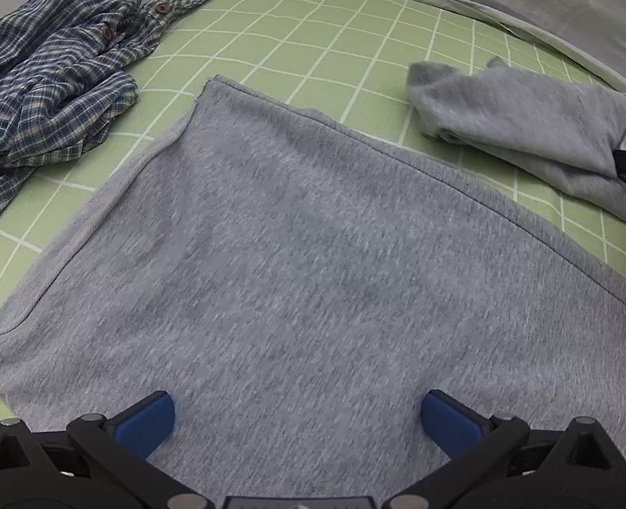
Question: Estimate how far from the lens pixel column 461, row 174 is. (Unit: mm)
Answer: 198mm.

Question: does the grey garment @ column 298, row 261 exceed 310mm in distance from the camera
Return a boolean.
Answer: False

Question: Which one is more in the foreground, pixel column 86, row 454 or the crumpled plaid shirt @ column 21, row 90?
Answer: Pixel column 86, row 454.

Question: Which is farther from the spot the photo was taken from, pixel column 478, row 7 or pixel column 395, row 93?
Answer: Pixel column 478, row 7.

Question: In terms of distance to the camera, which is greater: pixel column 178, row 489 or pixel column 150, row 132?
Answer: Pixel column 150, row 132.

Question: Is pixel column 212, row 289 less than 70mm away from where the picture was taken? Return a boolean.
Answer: False

